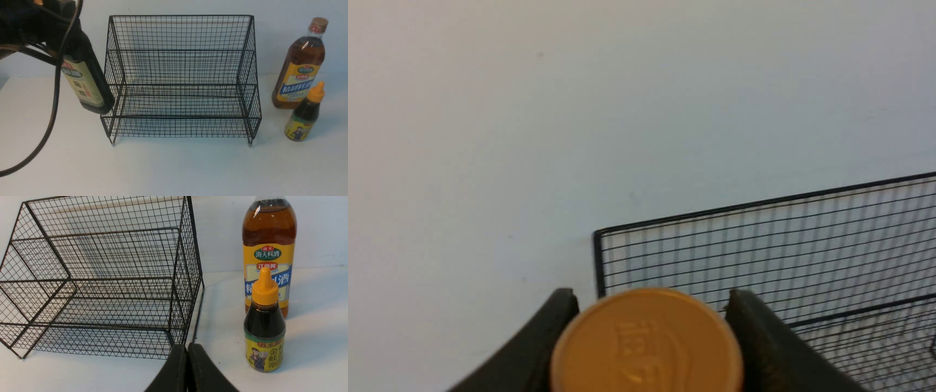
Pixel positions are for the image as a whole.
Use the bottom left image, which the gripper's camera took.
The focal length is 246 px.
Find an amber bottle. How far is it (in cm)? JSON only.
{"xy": [267, 236], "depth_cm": 35.5}
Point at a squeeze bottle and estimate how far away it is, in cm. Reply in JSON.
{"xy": [265, 324], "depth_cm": 32.6}
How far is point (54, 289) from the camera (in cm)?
65.3
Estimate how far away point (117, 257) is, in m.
0.637
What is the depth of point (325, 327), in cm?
43.2
